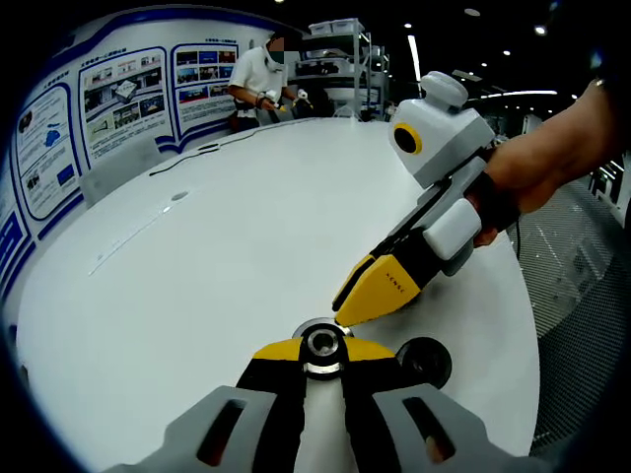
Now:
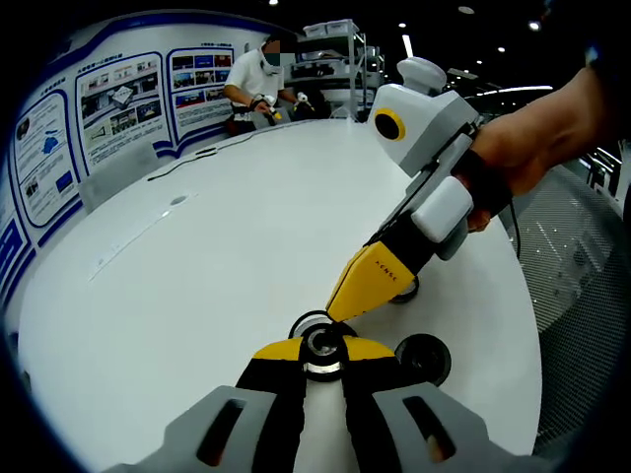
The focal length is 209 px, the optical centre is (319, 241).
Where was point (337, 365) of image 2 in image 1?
[337, 365]
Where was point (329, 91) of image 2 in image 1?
[333, 89]
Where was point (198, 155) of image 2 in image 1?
[201, 150]
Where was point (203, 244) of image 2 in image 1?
[205, 241]
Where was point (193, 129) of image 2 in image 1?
[196, 124]
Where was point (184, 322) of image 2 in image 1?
[185, 320]
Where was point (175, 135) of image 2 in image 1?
[178, 130]
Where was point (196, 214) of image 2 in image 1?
[198, 210]
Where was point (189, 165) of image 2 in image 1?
[192, 160]
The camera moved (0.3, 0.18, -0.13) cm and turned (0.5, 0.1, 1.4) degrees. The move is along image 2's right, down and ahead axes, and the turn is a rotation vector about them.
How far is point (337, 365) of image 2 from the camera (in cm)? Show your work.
In image 1: (337, 365)
Lens distortion: too large to triangulate
Depth ≈ 11.1 cm
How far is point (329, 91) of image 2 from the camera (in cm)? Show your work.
In image 1: (333, 89)
Lens distortion: too large to triangulate
Depth ≈ 217.5 cm
